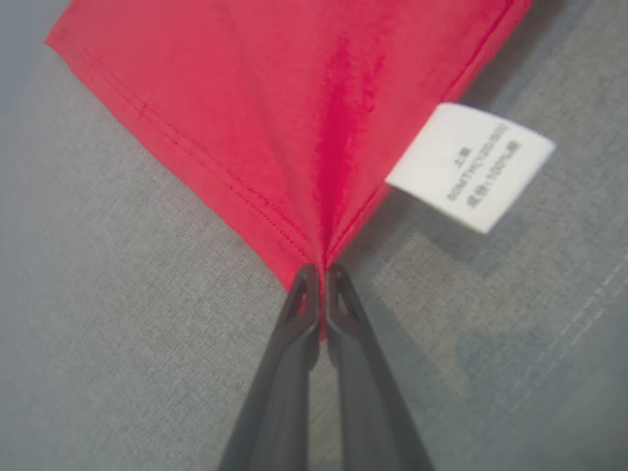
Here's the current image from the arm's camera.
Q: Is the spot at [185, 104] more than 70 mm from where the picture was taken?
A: Yes
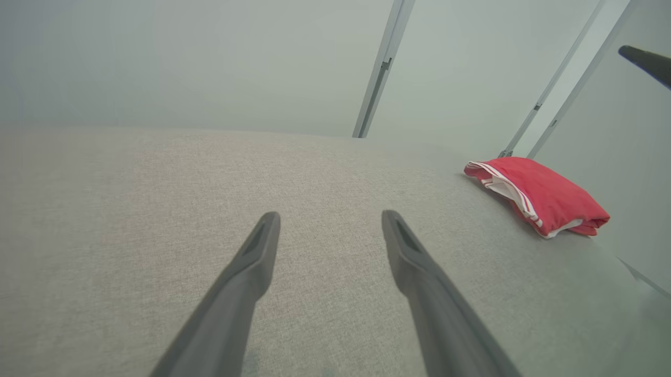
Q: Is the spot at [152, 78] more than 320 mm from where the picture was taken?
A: Yes
